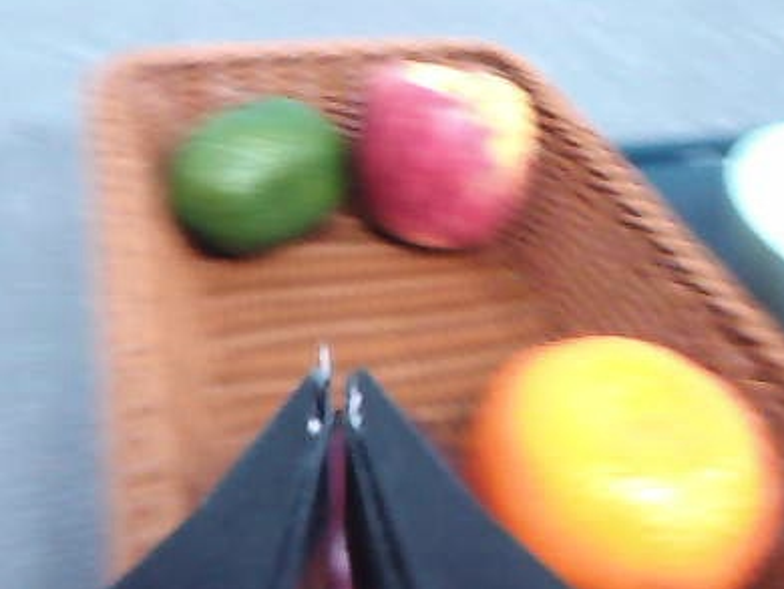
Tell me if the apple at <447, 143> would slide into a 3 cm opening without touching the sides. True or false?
false
